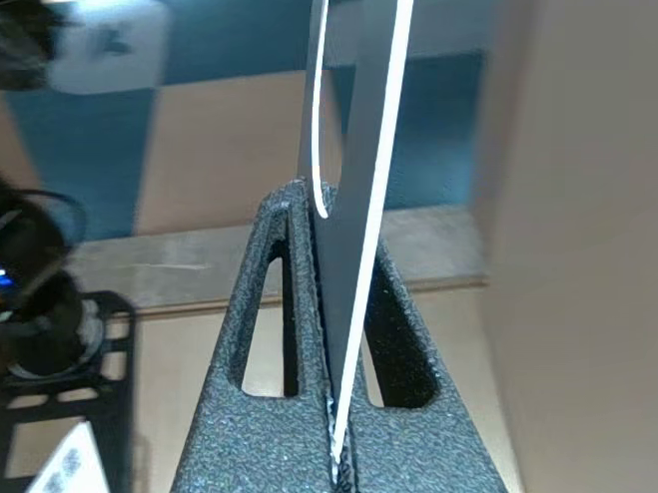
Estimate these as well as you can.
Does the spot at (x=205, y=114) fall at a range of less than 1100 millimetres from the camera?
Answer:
Nope
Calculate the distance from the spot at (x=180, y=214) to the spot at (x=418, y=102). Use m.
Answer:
0.779 metres or so.
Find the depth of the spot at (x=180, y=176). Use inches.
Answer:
Depth: 66.1 inches.
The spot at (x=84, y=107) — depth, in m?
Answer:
Estimated at 1.982 metres.
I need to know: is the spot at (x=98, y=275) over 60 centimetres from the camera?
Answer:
Yep
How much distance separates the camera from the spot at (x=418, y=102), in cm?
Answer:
The spot at (x=418, y=102) sits about 189.5 centimetres away.
